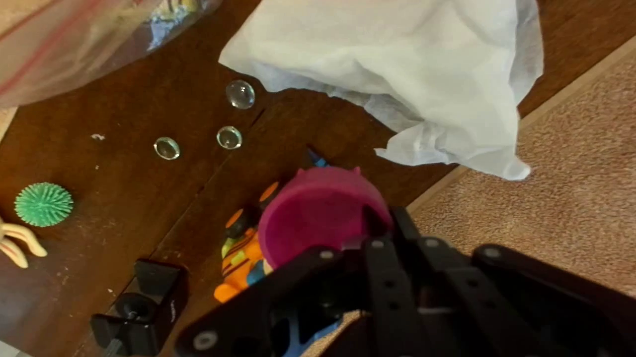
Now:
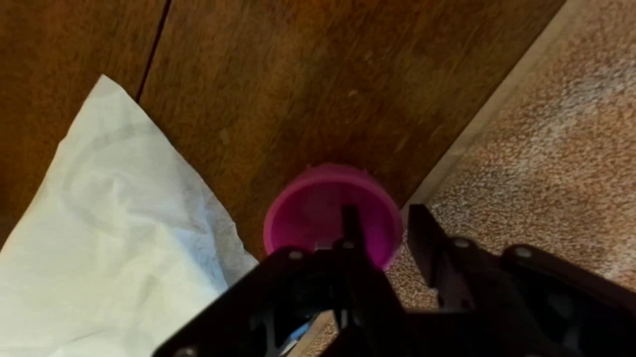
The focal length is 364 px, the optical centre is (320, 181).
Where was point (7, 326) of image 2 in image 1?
[285, 32]
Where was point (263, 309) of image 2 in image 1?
on the gripper
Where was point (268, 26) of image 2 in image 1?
out of view
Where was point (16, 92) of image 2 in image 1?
out of view
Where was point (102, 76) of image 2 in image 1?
out of view
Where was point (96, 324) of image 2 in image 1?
[376, 42]
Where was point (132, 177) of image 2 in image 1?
out of view
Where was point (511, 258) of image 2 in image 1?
on the gripper
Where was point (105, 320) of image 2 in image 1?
[384, 40]
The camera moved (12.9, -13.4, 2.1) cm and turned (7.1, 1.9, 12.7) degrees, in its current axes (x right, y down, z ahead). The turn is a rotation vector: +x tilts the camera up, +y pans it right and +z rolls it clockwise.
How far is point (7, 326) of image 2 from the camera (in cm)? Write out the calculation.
Same point in image 1: (285, 32)
Lens distortion: small
Corrected for the turn = (285, 32) rotated by (-7.1, -1.9, -12.7) degrees = (249, 93)
Shift in x = 249 - 7 = 242 px
Pixels from centre = 249 - 320 = -71 px
Depth = (focal length · move right - pixels from centre · move ahead) / shift = (364 · 12.9 - (-71) · 2.1) / 242 = (4695.6 - (-149.1)) / 242 = 4844.7 / 242 = 20.0 cm
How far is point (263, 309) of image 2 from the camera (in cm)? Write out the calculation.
Same point in image 1: it moves with the camera, so can't triangulate
Depth by eye ≈ 9.7 cm
